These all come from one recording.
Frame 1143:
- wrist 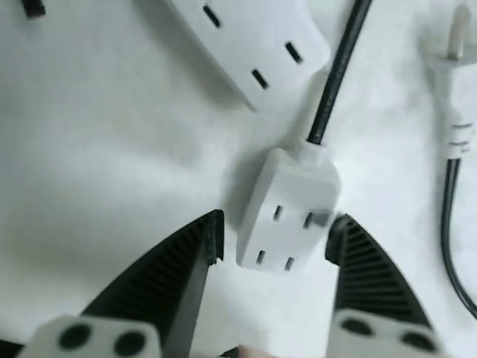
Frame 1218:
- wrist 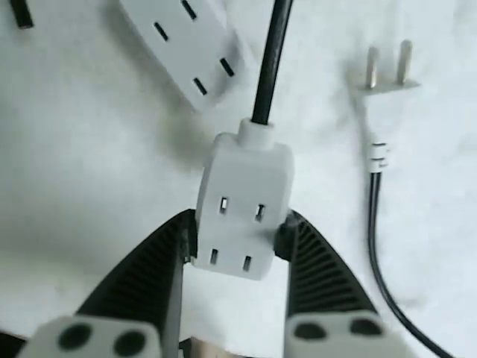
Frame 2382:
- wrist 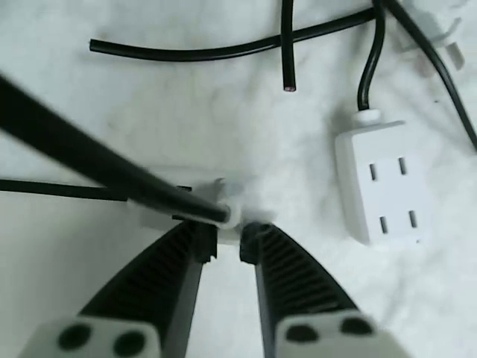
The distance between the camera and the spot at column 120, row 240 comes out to 6.4 inches.
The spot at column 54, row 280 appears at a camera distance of 6.4 inches.
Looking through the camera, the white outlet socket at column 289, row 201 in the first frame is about 5.2 inches away.
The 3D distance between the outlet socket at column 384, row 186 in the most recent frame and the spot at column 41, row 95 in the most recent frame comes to 6.4 inches.
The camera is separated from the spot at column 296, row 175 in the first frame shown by 5.0 inches.
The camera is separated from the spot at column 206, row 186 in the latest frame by 6.4 inches.
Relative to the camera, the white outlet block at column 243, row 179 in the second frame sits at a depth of 4.6 inches.
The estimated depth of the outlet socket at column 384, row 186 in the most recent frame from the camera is 5.8 inches.
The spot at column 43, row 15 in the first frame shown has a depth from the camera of 4.6 inches.
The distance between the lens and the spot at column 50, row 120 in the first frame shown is 5.4 inches.
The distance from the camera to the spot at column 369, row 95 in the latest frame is 6.4 inches.
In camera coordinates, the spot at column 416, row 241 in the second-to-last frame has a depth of 7.0 inches.
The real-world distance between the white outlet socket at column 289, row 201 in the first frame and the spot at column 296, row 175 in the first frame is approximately 0.4 inches.
